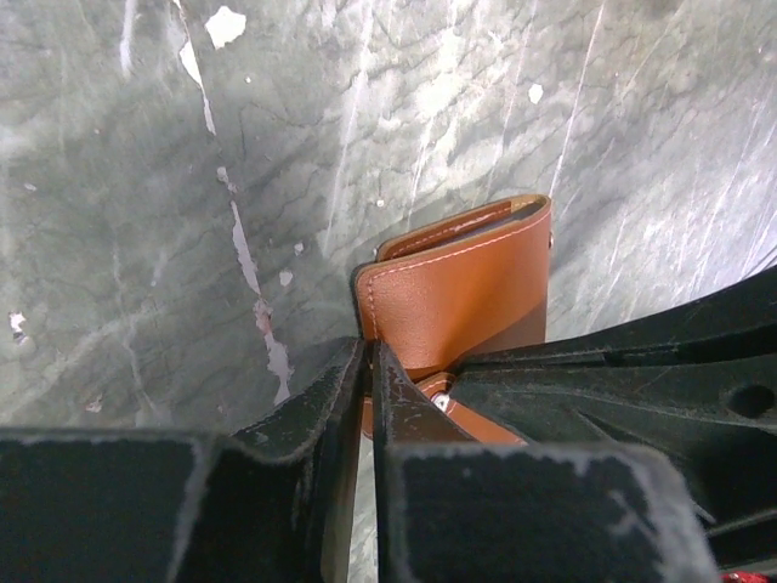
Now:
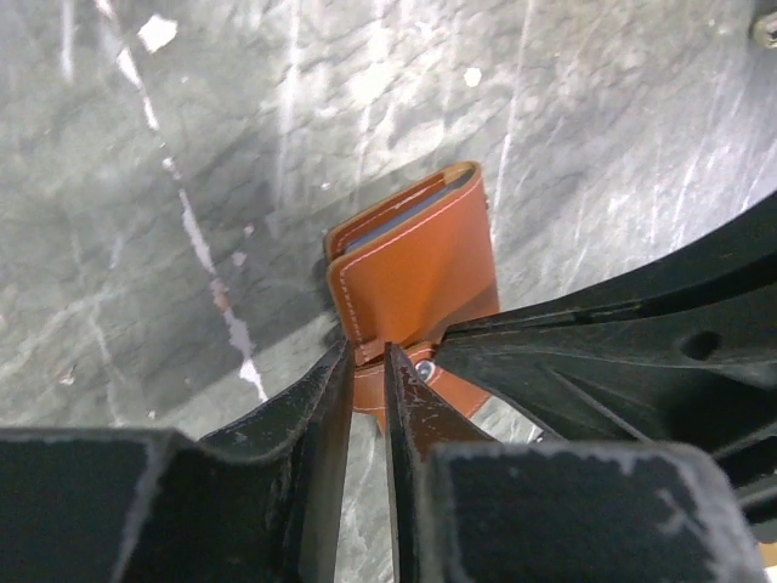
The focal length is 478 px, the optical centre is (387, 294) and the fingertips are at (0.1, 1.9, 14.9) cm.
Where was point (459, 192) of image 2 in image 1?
[523, 223]
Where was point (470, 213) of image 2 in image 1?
[531, 244]
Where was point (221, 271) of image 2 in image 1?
[266, 291]
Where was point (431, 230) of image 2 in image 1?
[483, 255]
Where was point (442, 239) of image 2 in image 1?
[493, 266]
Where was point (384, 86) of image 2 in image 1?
[449, 99]
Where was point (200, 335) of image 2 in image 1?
[238, 360]
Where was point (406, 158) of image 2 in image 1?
[462, 176]
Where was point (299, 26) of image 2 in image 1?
[372, 28]
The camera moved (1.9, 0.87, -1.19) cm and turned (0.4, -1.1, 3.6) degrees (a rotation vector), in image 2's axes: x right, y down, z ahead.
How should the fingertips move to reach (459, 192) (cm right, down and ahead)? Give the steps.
Match in image 1: (523, 223)
Lens distortion: small
Corrected for the turn = (523, 223) rotated by (-0.4, 1.1, -3.6) degrees = (528, 217)
Parallax in x = 528 - 459 = 69 px
Pixels from centre = 528 - 387 = 141 px
Depth = (focal length * move right - pixels from centre * move ahead) / parallax = (478 * 1.9 - 141 * (-1.19)) / 69 = (908.2 - (-167.79)) / 69 = 1075.99 / 69 = 15.6 cm
Right of the camera = (x - centre x) * depth / focal length = (459 - 387) * 15.6 / 478 = 2.3 cm
Down from the camera = (y - centre y) * depth / focal length = (192 - 294) * 15.6 / 478 = -3.3 cm
From the fingertips = (right, down, depth) - fingertips = (2.3, -3.3, 15.6) - (0.1, 1.9, 14.9) = (2.2, -5.2, 0.7) cm
Between the fingers? no
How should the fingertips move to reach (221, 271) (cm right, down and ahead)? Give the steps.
Match in image 1: (266, 291)
Lens distortion: small
Corrected for the turn = (266, 291) rotated by (-0.4, 1.1, -3.6) degrees = (276, 302)
Parallax in x = 276 - 221 = 55 px
Pixels from centre = 276 - 387 = -111 px
Depth = (focal length * move right - pixels from centre * move ahead) / parallax = (478 * 1.9 - (-111) * (-1.19)) / 55 = (908.2 - 132.09) / 55 = 776.11 / 55 = 14.1 cm
Right of the camera = (x - centre x) * depth / focal length = (221 - 387) * 14.1 / 478 = -4.9 cm
Down from the camera = (y - centre y) * depth / focal length = (271 - 294) * 14.1 / 478 = -0.7 cm
From the fingertips = (right, down, depth) - fingertips = (-4.9, -0.7, 14.1) - (0.1, 1.9, 14.9) = (-5.0, -2.6, -0.8) cm
Between the fingers? no
